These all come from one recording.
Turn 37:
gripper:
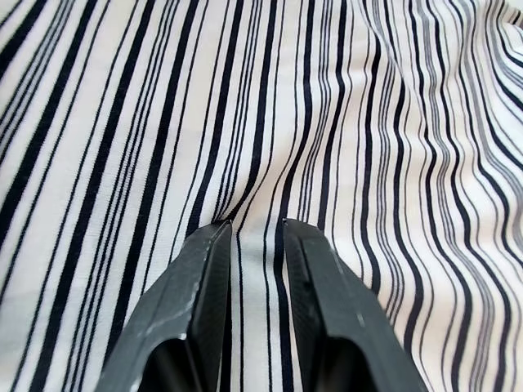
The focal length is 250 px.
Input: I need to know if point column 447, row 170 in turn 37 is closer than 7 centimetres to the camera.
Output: no
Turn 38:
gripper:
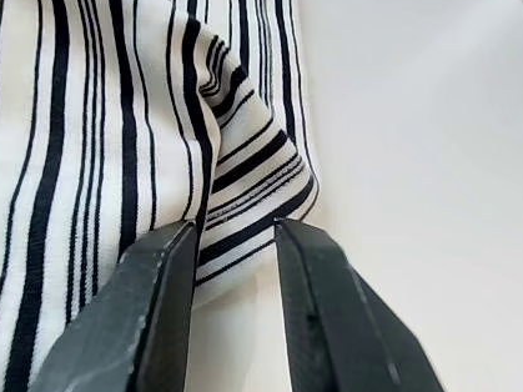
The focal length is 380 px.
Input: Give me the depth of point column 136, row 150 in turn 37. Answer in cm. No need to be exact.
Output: 9
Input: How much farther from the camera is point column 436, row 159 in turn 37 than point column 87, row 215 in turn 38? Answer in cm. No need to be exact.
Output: 5
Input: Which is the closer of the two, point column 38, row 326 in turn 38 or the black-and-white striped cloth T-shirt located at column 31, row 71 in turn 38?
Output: point column 38, row 326 in turn 38
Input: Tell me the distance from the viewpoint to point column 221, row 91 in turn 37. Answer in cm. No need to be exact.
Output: 10
